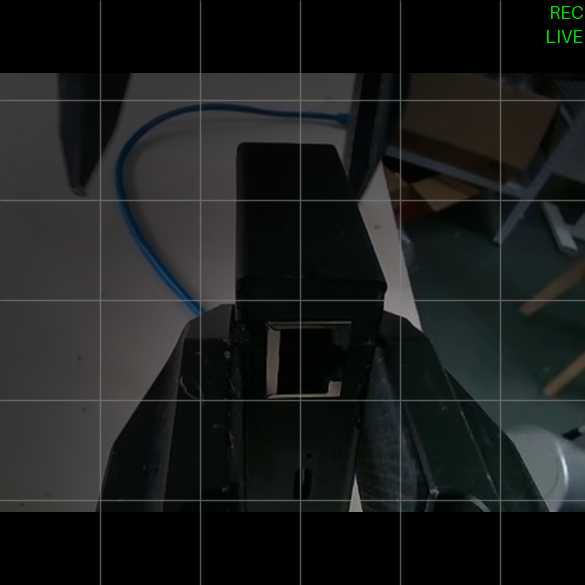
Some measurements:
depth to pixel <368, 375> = 8.1 cm
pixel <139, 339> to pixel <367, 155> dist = 13.8 cm
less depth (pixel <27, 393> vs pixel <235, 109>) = pixel <27, 393>
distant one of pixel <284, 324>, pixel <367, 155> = pixel <367, 155>
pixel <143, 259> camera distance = 27.8 cm
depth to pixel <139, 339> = 24.2 cm
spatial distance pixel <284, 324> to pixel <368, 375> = 1.5 cm
